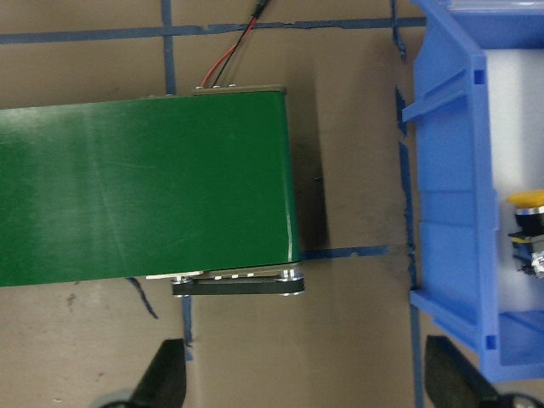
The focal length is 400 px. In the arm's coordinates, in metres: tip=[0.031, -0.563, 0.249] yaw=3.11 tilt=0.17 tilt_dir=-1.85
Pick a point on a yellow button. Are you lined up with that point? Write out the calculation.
Yellow button: at (531, 199)
Spot straight below the gripper: (280, 281)
Offset right in the image ≈ 0.234 m
Offset up in the image ≈ 0.066 m
Image right, in the arm's axes = (cos(yaw), sin(yaw)) = (cos(3.11), sin(3.11)) = (-1.000, 0.032)
Image up, in the arm's axes = (-sin(yaw), cos(yaw)) = (-0.032, -1.000)
Move = offset right · image right + offset up · image up = 0.234 · (-1.000, 0.032) + 0.066 · (-0.032, -1.000) = (-0.236, -0.059) m
New position = tip + move = (0.031, -0.563) + (-0.236, -0.059) = (-0.205, -0.622) m
Distance to move = √((-0.236)² + (-0.059)²) = 0.243 m
Lined up (within 0.02 m)? 0.243 ≥ 0.02, so no
